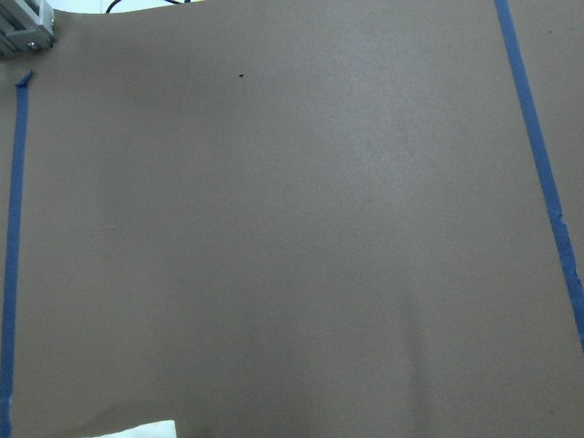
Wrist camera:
Depth estimate for point <37, 272>, please.
a. 5.2 inches
b. 12.4 inches
c. 8.1 inches
d. 19.0 inches
Answer:
b
Determine the additional camera distance of point <147, 97> over point <349, 362>.
a. 0.5 inches
b. 1.5 inches
c. 0.9 inches
d. 2.5 inches
Answer:
d
What's the camera's distance to point <358, 174>?
a. 3.3 inches
b. 6.4 inches
c. 12.4 inches
d. 24.3 inches
Answer:
c
What is the depth value of point <274, 157>?
a. 8.2 inches
b. 12.8 inches
Answer:
b
Looking at this photo, what's the depth of point <281, 155>?
a. 8.3 inches
b. 12.8 inches
Answer:
b
